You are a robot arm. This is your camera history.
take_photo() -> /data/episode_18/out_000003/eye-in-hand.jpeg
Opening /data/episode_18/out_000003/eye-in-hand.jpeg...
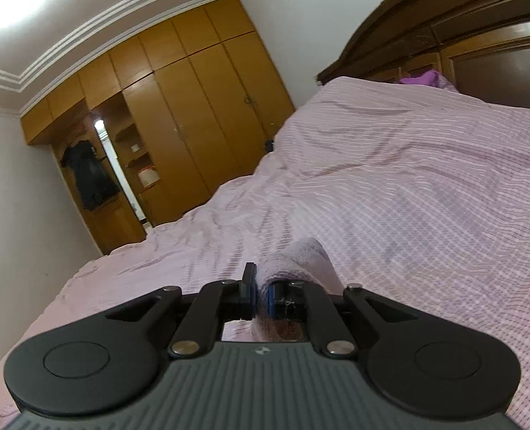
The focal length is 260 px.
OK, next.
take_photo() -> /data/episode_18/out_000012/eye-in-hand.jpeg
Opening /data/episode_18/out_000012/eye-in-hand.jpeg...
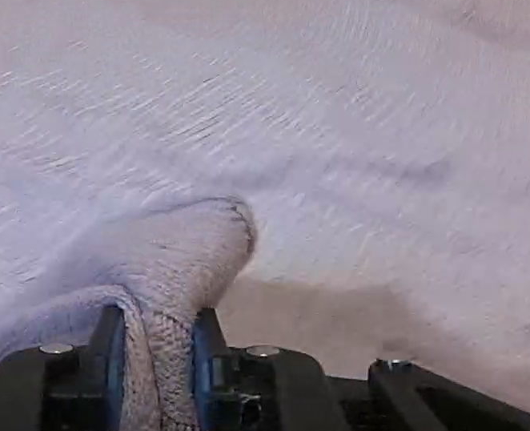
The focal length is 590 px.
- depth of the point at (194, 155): 1.5 feet
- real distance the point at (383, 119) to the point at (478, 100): 0.4 feet
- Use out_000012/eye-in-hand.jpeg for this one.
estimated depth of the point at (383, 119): 1.8 feet
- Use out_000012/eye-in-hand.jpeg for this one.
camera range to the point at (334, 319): 1.1 feet
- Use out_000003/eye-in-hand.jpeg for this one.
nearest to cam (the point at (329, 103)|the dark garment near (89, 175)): the point at (329, 103)
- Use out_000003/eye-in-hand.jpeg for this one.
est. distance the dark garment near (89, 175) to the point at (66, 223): 2.4 feet
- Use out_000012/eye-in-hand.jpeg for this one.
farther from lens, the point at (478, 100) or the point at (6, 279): the point at (478, 100)
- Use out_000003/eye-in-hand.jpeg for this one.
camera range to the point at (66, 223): 8.8 feet
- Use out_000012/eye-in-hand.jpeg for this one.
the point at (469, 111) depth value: 1.9 feet
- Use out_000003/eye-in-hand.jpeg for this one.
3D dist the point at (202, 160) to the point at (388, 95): 7.7 feet
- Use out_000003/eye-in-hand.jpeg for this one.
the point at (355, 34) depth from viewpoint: 4.0 feet
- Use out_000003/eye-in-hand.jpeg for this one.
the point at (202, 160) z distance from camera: 9.3 feet
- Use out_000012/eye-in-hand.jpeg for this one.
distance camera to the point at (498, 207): 1.5 feet
